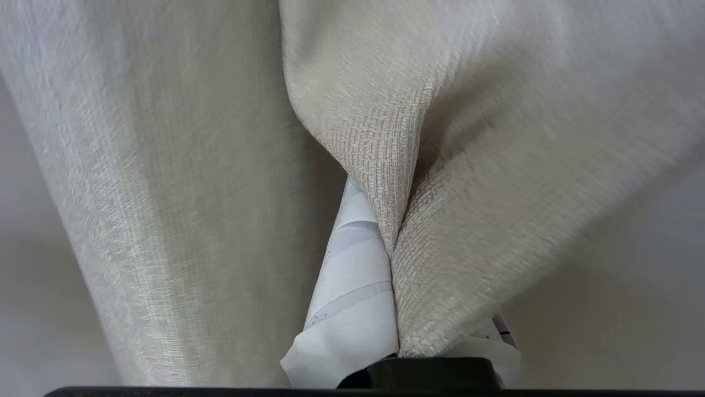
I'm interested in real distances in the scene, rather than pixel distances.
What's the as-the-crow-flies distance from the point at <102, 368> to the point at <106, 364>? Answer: The point at <102, 368> and the point at <106, 364> sit about 0.7 cm from each other.
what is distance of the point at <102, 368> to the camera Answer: From the lens, the point at <102, 368> is about 54.0 cm away.
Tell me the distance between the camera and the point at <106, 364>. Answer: The camera is separated from the point at <106, 364> by 54.2 cm.
